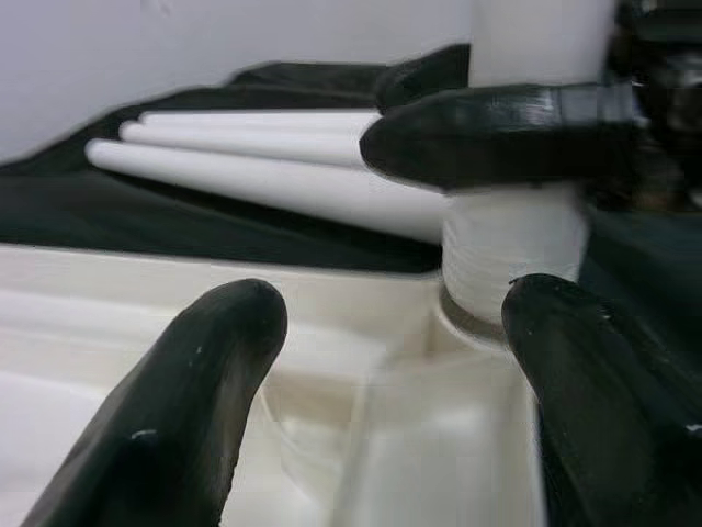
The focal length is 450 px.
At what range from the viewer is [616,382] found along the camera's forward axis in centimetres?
6.2

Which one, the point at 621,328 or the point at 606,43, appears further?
the point at 606,43

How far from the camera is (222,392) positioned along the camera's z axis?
6.7cm

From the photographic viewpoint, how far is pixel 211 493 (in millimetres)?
62

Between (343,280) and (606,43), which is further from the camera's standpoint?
(343,280)

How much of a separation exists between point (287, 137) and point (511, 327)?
0.28m

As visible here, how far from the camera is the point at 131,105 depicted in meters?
0.51

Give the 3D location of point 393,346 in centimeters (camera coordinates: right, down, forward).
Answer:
(1.5, 3.4, 18.0)

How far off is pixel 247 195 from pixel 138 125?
0.23m

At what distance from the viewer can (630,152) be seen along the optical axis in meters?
0.11

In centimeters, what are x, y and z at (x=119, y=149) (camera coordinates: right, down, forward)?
(-20.8, -9.7, 39.0)

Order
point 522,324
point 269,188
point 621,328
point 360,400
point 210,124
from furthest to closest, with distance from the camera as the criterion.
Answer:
point 210,124 → point 269,188 → point 360,400 → point 522,324 → point 621,328

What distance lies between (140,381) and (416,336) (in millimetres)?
132

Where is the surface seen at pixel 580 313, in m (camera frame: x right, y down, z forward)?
(0.037, 0.009, 0.074)

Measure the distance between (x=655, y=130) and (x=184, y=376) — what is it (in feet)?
0.38

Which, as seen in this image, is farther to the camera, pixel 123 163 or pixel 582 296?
pixel 123 163

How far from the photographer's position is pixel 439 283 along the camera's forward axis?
0.18 m

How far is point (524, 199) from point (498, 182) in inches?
0.56

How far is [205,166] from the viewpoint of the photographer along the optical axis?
32.7 centimetres

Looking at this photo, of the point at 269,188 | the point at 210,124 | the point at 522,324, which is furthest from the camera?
the point at 210,124

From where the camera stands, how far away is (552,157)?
11.4 centimetres

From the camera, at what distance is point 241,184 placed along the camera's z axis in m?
0.30

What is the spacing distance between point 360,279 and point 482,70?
95 millimetres
